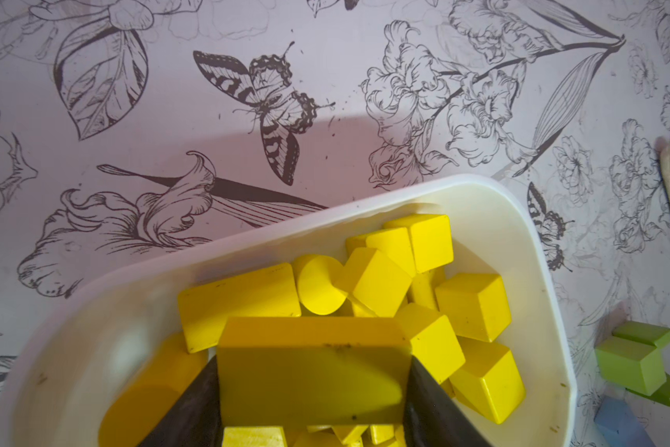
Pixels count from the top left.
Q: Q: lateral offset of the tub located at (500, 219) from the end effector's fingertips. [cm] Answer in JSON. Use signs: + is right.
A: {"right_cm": 10.8}
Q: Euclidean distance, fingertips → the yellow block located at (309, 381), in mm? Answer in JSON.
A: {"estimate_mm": 17}
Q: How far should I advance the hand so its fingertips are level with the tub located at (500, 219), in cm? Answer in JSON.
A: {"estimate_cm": 7.4}
